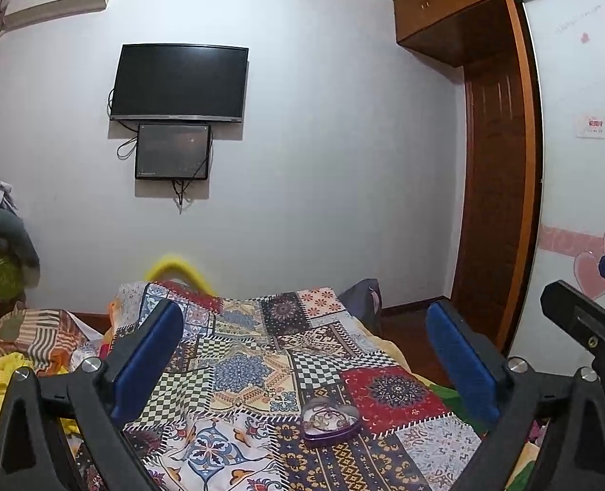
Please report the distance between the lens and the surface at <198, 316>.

79.9 cm

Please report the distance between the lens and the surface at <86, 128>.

118.7 cm

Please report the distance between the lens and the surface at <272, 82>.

147.8 cm

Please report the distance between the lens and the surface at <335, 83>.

159.7 cm

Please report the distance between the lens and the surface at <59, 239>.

125.7 cm

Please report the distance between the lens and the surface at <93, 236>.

133.5 cm

